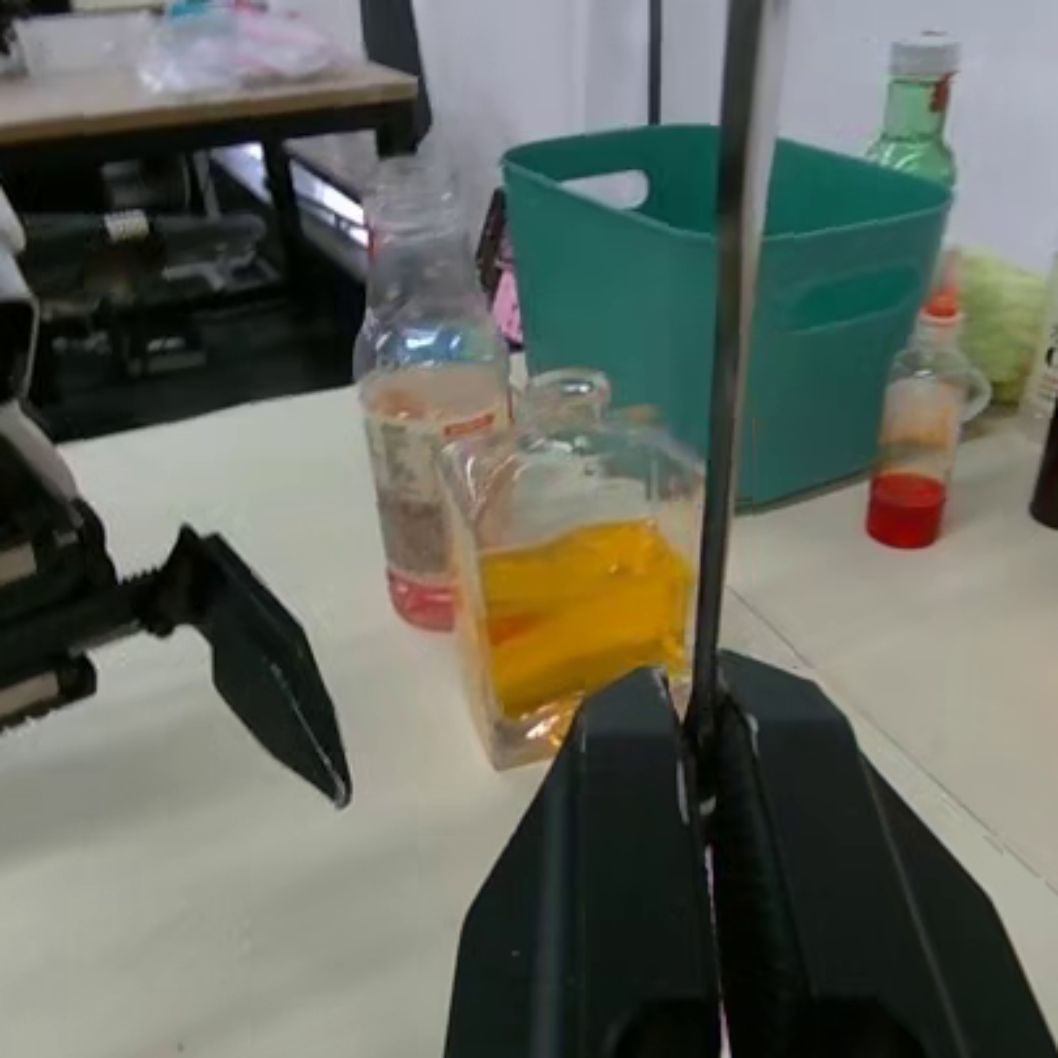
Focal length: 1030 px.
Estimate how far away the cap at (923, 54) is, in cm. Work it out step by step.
Real size ≈ 3.8 cm
Endpoints: (892, 54), (957, 54)
Apparent size = 957 − 892 = 65 px
Depth = focal length × real size / apparent size = 1030 × 3.8 / 65 = 60.2 cm
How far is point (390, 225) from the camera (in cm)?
39.1
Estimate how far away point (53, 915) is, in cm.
33.9
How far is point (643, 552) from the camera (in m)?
0.367
